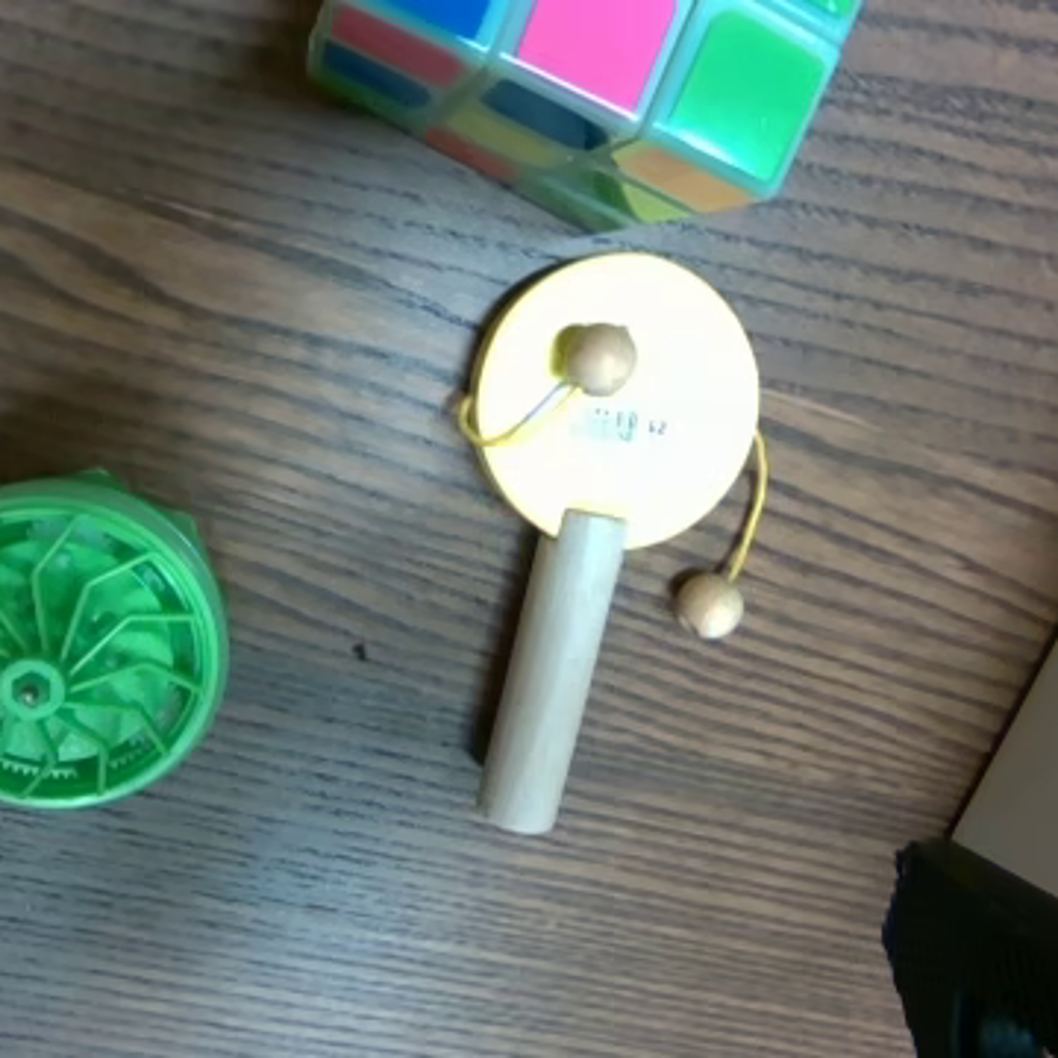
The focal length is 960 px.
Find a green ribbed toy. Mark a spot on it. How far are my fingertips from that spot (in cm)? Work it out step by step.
Where the fingertips would meet: pixel (420, 869), depth ≈ 9.5 cm
Green ribbed toy: pixel (51, 642), depth ≈ 14.1 cm
Ahead = object depth − fingertip depth = 14.1 − 9.5 = 4.6 cm
Right of the fingertips ≈ -5.5 cm
Down from the fingertips ≈ -1.7 cm
Straight-line distance = √(ahead² + right² + down²) = √(4.6² + (-5.5)² + (-1.7)²) = 7.4 cm
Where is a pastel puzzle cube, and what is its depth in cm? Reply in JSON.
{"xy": [624, 104], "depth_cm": 10.4}
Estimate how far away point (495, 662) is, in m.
0.180
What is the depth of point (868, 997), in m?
0.214
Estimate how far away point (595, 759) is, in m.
0.188
